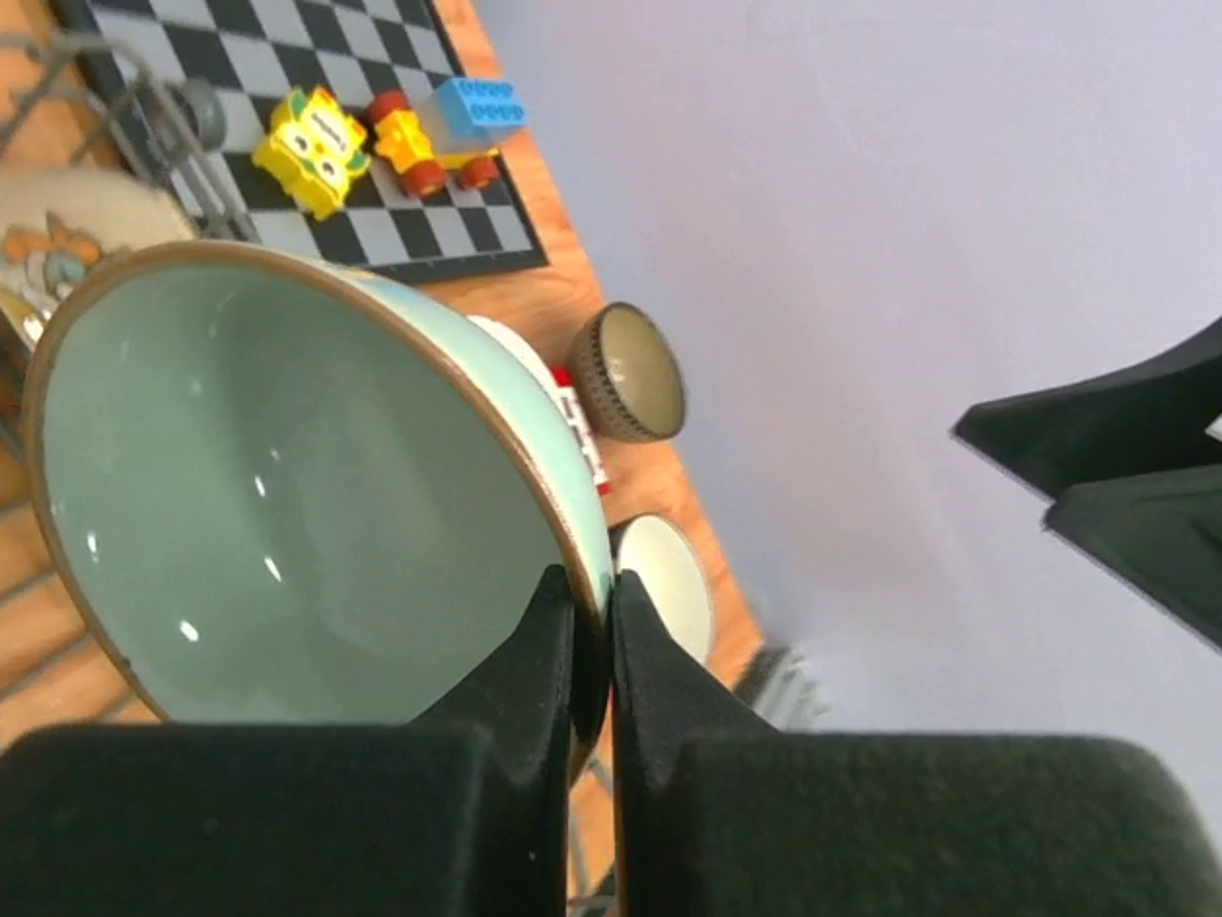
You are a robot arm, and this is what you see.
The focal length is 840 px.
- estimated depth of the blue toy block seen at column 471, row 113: 52 cm
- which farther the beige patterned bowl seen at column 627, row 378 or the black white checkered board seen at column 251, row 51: The beige patterned bowl
